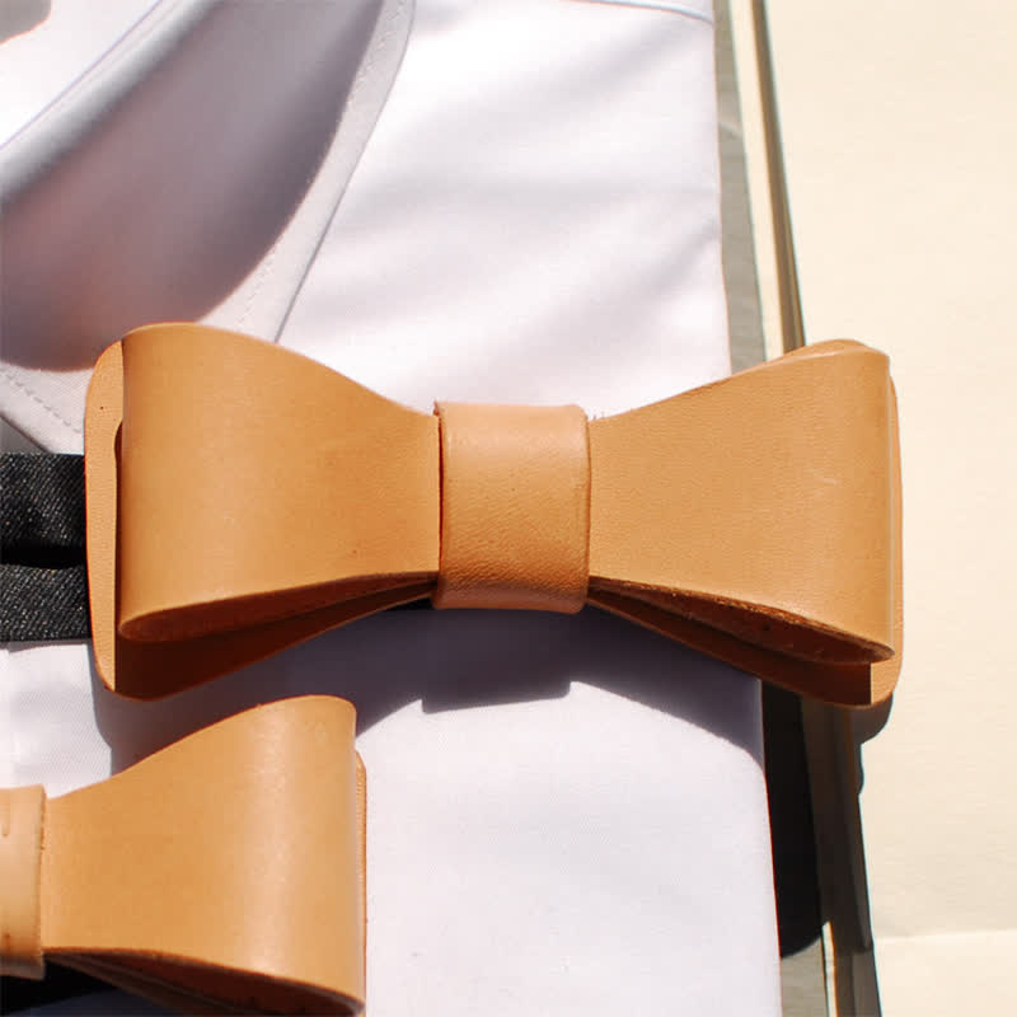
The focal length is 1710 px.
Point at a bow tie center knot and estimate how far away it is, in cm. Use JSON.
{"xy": [514, 507], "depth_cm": 23.9}
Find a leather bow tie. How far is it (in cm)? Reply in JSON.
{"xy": [486, 509], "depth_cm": 23.9}
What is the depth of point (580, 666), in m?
0.261
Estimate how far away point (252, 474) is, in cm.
22.9
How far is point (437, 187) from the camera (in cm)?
27.5
